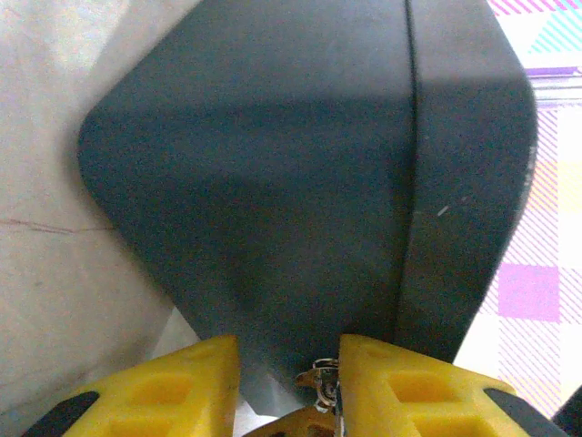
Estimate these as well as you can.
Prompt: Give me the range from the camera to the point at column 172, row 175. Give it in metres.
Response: About 0.065 metres.

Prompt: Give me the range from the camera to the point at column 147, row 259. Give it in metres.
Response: About 0.084 metres.

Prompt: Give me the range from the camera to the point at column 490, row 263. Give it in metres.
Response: About 0.065 metres.

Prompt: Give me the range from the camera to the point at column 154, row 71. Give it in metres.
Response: About 0.070 metres.

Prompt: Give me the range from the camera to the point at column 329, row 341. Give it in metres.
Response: About 0.096 metres.

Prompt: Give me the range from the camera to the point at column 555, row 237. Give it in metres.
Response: About 0.577 metres.

